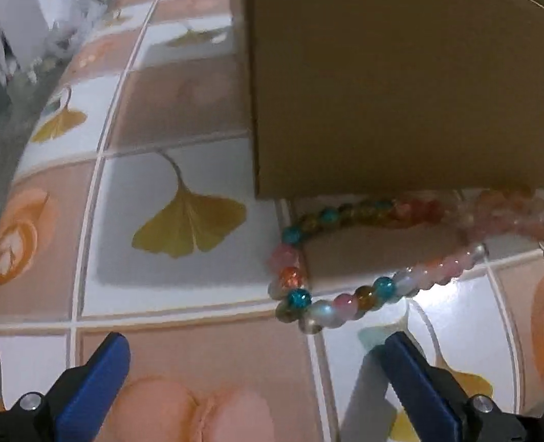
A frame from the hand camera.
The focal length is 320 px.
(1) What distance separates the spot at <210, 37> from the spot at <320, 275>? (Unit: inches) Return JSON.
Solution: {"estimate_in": 9.2}
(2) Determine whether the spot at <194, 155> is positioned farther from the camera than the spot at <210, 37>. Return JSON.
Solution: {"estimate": false}
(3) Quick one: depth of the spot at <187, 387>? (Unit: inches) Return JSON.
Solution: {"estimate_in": 4.0}
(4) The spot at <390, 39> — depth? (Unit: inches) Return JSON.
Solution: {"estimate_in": 3.1}
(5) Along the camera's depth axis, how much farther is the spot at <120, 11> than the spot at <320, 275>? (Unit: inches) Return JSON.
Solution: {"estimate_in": 7.2}
